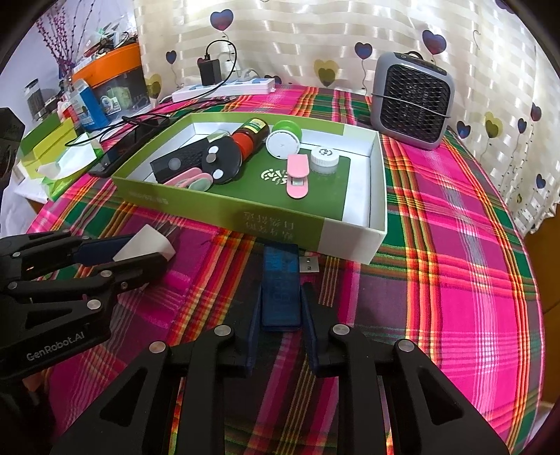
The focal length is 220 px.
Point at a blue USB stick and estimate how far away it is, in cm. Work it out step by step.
Pixel: (282, 280)
Opposite edges: (261, 287), (300, 287)
Span in pixels = 300 - 261 = 39 px
True span ≈ 2.1 cm
Depth = focal length · true span / span in pixels = 220 · 2.1 / 39 = 11.8 cm
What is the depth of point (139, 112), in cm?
43.8
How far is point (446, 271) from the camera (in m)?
0.129
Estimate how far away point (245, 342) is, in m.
0.074
